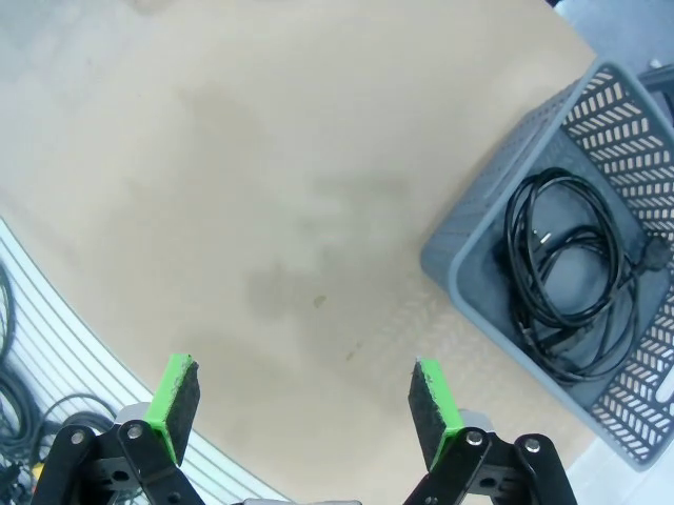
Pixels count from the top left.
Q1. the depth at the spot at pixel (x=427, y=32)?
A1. Approximately 312 mm

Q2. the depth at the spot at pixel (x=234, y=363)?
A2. Approximately 344 mm

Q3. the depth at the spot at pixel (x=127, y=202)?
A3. Approximately 327 mm

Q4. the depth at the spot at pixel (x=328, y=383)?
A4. Approximately 346 mm

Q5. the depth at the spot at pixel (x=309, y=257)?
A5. Approximately 334 mm

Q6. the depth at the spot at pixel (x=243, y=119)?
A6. Approximately 321 mm

